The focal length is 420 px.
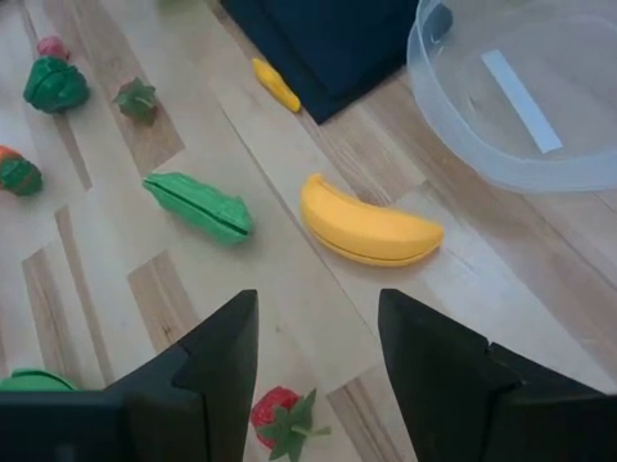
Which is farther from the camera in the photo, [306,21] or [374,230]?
[306,21]

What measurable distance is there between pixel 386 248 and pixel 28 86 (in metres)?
0.36

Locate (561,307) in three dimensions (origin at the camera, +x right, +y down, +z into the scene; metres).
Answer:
(0.140, 0.042, 0.240)

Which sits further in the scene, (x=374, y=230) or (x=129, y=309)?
(x=129, y=309)

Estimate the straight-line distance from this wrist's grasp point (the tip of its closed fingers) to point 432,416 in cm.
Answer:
4.0

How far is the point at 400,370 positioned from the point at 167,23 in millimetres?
435

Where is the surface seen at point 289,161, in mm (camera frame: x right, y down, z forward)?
(-15, -53, 318)

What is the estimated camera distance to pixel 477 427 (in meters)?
0.06

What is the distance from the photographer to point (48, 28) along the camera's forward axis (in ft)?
1.54

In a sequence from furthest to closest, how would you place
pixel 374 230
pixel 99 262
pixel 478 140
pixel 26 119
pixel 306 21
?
pixel 26 119 → pixel 306 21 → pixel 99 262 → pixel 374 230 → pixel 478 140

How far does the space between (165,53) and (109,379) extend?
301 millimetres

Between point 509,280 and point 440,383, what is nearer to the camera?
point 440,383

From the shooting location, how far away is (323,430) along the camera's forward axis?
0.797ft

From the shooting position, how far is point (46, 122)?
408 millimetres

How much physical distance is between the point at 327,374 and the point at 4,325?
0.27 meters

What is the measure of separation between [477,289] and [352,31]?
22.0 centimetres

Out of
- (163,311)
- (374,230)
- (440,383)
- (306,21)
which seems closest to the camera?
(440,383)

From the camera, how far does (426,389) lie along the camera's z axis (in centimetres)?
8.0

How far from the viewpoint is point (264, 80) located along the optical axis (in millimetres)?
346

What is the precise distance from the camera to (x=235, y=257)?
0.982ft

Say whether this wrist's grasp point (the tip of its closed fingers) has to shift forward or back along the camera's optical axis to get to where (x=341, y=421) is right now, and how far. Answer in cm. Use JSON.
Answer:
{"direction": "forward", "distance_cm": 13.5}

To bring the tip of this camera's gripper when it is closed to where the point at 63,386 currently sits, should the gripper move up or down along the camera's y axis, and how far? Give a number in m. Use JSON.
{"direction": "down", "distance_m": 0.085}

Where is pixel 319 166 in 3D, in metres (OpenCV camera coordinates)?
(0.008, -0.048, 0.310)

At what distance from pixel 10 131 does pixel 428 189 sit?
16.58 inches

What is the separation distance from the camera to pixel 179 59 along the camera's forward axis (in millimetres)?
391

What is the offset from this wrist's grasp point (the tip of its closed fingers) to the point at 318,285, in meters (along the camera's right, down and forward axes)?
(0.003, 0.017, 0.168)

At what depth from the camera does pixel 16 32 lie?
1.594 feet
